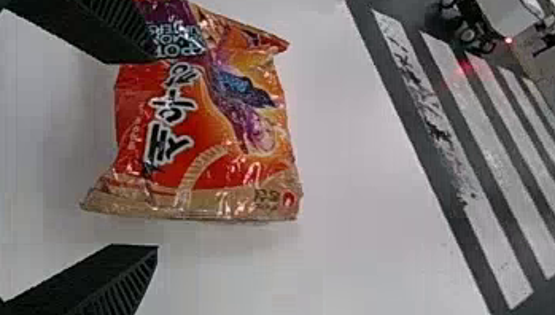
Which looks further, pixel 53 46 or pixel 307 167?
pixel 307 167

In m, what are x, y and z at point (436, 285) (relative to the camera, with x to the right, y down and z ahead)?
(0.194, 0.156, 0.418)

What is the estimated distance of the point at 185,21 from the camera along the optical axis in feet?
0.92

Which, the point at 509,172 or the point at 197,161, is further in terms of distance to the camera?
the point at 509,172

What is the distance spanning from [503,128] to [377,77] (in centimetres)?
345.7

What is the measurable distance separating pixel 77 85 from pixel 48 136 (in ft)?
0.17

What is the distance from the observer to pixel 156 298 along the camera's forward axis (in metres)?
0.24

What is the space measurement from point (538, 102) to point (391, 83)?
3.82 meters

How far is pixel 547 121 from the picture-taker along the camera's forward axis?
4596 millimetres

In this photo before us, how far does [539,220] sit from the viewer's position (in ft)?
9.24

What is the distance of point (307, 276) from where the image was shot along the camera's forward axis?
31.6 cm

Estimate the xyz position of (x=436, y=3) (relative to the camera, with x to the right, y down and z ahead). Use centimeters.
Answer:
(185.3, -179.3, 394.7)

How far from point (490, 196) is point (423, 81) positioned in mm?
982

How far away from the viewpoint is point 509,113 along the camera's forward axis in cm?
368.9

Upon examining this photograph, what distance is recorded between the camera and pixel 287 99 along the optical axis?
410 millimetres

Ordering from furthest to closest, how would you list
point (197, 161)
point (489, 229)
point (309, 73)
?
point (489, 229), point (309, 73), point (197, 161)

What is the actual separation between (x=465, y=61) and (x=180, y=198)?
406.5 cm

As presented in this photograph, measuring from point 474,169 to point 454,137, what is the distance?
275 mm

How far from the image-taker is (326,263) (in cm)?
33.5

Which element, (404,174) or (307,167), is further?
(404,174)

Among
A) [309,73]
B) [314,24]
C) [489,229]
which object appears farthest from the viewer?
[489,229]

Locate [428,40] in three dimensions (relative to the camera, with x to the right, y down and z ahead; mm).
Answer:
(1411, -1094, 3175)

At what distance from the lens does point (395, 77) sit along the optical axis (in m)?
2.40
